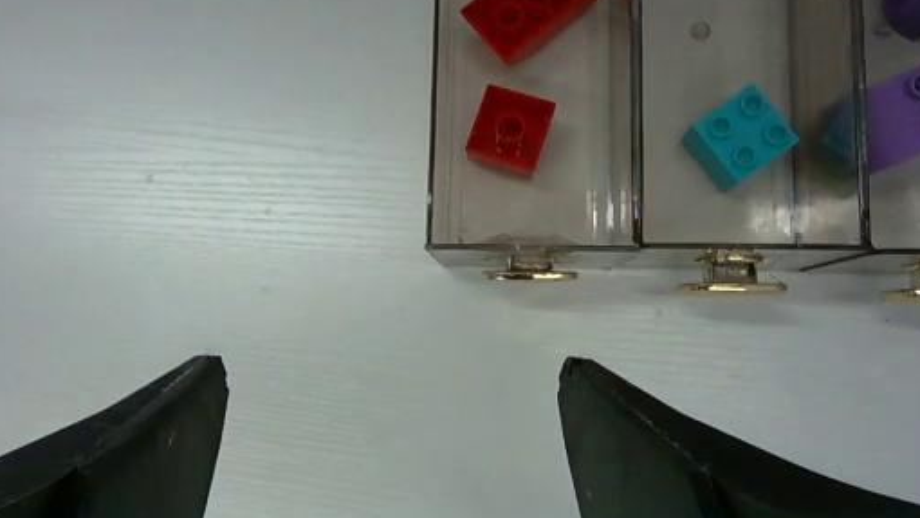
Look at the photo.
**Question:** gripper right or left of the purple lego at 919,109?
A: right
B: left
**Answer:** B

**Question:** Is a 300 millimetres forward movement of the gripper going to undershoot the purple lego at 919,109 with the fingertips?
A: No
B: Yes
**Answer:** A

